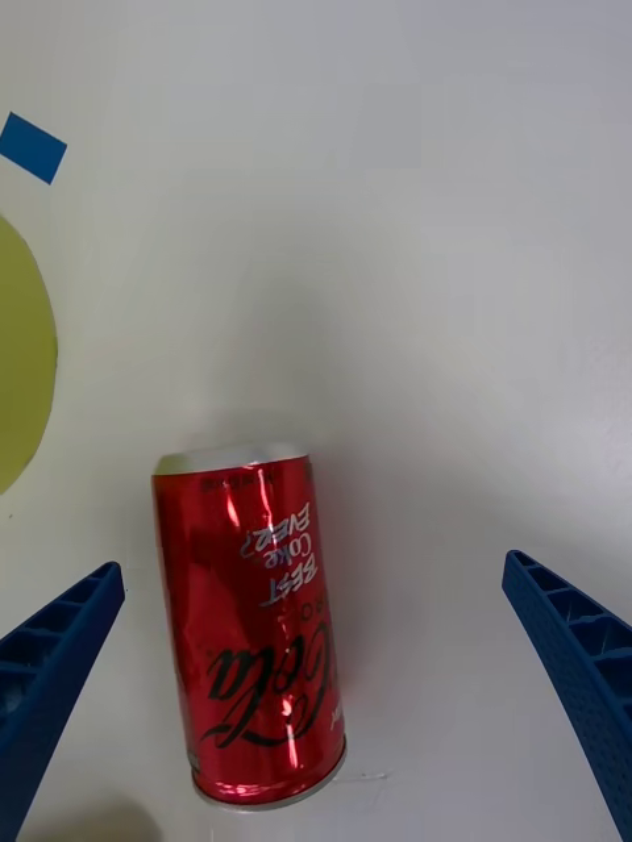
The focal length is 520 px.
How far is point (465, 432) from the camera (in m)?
0.176
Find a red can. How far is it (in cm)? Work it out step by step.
Pixel: (252, 625)
Endpoints: (228, 449), (273, 806)
Span in pixels = √((273 − 228)² + (806 − 449)²) = 360 px
Real span ≈ 10.3 cm
Distance = focal length × real span ÷ span in pixels = 520 × 10.3 ÷ 360 = 14.9 cm
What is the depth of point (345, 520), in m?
0.190
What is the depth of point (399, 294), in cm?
18.2
